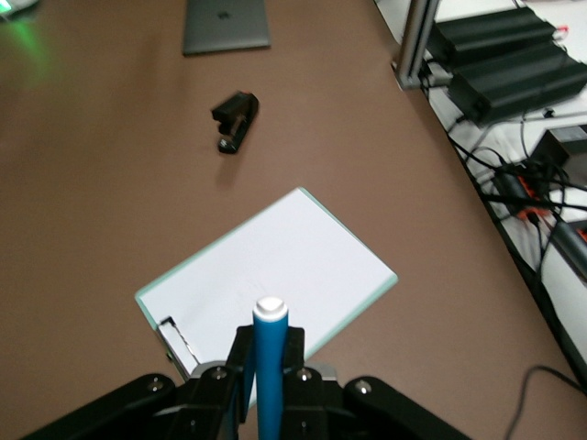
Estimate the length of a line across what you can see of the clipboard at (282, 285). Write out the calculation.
Real span ≈ 30.6 cm
Edge pixels: (171, 357), (356, 238)
Span in the image = √((356 - 171)² + (357 - 238)²) = 220 px
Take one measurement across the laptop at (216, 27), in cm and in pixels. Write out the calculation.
Real span ≈ 21.4 cm
Edge pixels: (184, 27), (268, 27)
Span in the image = 268 - 184 = 84 px
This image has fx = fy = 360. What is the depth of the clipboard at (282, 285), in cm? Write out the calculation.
Distance = focal length × real span / span in the image = 360 × 30.6 / 220 = 50.1 cm
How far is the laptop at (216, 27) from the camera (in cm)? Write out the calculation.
Distance = focal length × real span / span in the image = 360 × 21.4 / 84 = 91.7 cm
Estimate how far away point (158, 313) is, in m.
0.483
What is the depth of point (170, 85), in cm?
77.7
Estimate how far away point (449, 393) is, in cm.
42.1
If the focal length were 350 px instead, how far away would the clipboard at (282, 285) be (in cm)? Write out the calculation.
Distance = focal length × real span / span in the image = 350 × 30.6 / 220 = 48.7 cm
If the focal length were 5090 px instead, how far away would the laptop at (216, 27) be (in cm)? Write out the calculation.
Distance = focal length × real span / span in the image = 5090 × 21.4 / 84 = 1296.7 cm
